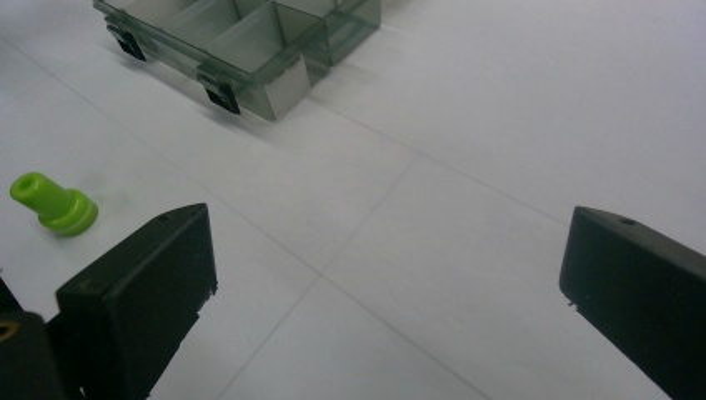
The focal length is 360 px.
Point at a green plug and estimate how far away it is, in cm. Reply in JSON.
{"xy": [52, 204], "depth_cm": 19.7}
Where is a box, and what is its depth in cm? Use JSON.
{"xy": [250, 50], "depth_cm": 25.2}
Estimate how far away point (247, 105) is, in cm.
24.1
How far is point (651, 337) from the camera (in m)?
0.07
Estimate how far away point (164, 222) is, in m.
0.08
